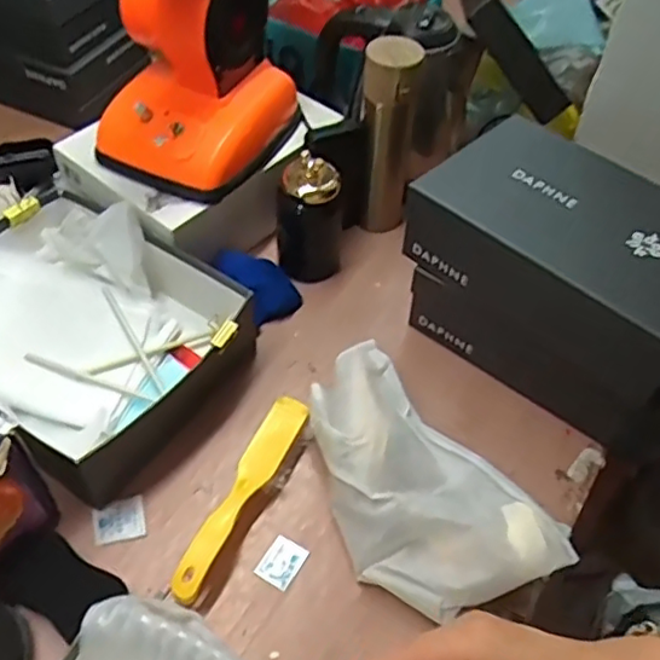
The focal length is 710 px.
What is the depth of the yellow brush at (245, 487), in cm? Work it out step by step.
Opposite edges: (298, 400), (175, 600)
True size parallel to the image plane ~ 22.9 cm
Size in the image = sqrt((298 - 175)**2 + (600 - 400)**2) = 235 px
Depth = focal length * true size / size in the image = 710 * 22.9 / 235 = 69.2 cm
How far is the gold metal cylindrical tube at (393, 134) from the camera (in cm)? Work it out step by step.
Opposite edges: (397, 36), (370, 231)
True size parallel to the image plane ~ 24.2 cm
Size in the image = sqrt((397 - 370)**2 + (231 - 36)**2) = 197 px
Depth = focal length * true size / size in the image = 710 * 24.2 / 197 = 87.2 cm
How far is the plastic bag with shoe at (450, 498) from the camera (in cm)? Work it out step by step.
Opposite edges: (341, 352), (562, 569)
True size parallel to the image plane ~ 29.3 cm
Size in the image = sqrt((562 - 341)**2 + (569 - 352)**2) = 310 px
Depth = focal length * true size / size in the image = 710 * 29.3 / 310 = 67.1 cm
